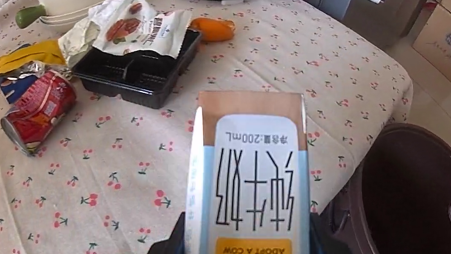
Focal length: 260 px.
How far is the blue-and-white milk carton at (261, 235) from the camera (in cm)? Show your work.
Real size: about 4.7 cm
Edge pixels: (185, 232), (309, 237)
Size in the image = sqrt((309 - 185)^2 + (237 - 232)^2) = 124 px
Distance = focal length * real size / size in the image = 260 * 4.7 / 124 = 9.9 cm
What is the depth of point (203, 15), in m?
0.36
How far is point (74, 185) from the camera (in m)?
0.20
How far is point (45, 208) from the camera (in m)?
0.18
